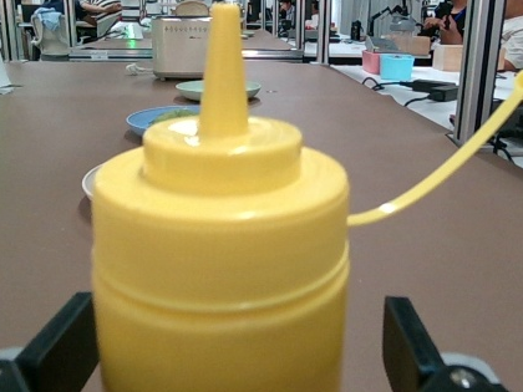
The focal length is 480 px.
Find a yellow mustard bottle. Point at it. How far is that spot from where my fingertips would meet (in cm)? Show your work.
Where the fingertips would meet: pixel (246, 306), depth ≈ 16.4 cm
Yellow mustard bottle: pixel (221, 263), depth ≈ 9.6 cm
Ahead = object depth − fingertip depth = 9.6 − 16.4 = -6.8 cm
Right of the fingertips ≈ -0.1 cm
Down from the fingertips ≈ -3.4 cm
Distance = √(ahead² + right² + down²) = √((-6.8)² + (-0.1)² + (-3.4)²) = 7.6 cm
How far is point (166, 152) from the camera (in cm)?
10.3
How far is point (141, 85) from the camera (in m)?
1.297
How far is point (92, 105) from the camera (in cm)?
101.5
